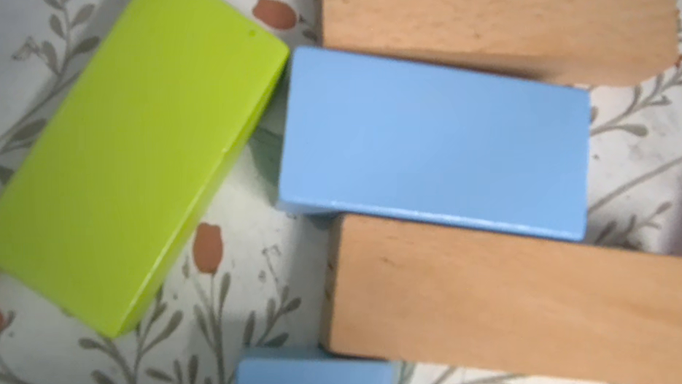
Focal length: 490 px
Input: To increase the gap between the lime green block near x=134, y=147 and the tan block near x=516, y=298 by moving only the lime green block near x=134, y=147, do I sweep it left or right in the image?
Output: left
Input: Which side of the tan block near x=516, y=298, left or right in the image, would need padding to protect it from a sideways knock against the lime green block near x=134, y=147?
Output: left
